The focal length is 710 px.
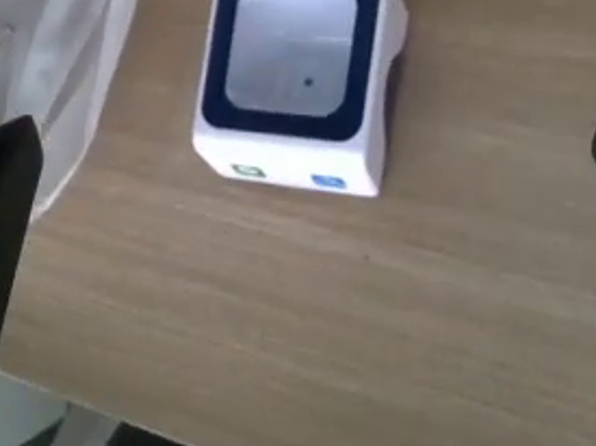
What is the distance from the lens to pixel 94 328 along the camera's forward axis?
16.59 inches

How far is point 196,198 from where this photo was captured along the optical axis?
1.385ft

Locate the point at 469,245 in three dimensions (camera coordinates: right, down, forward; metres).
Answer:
(0.091, 0.011, 0.385)

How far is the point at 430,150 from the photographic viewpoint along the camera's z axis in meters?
0.398

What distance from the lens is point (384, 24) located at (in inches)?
14.04

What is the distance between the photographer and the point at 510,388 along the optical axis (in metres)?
0.369

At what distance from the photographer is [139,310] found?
1.369 feet

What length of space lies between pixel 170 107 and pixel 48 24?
0.104 meters

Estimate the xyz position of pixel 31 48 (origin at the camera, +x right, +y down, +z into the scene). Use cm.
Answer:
(-17.7, -11.6, 45.1)

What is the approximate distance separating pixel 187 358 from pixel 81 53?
0.203 meters

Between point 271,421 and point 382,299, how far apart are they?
89mm

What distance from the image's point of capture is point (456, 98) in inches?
15.76

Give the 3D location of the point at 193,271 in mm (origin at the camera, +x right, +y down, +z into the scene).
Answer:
(-61, 28, 414)

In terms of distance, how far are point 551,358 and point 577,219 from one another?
72mm

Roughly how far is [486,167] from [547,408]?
0.126 meters

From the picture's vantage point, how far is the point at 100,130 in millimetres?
443

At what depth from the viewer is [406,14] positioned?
1.326ft

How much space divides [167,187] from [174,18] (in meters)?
0.114
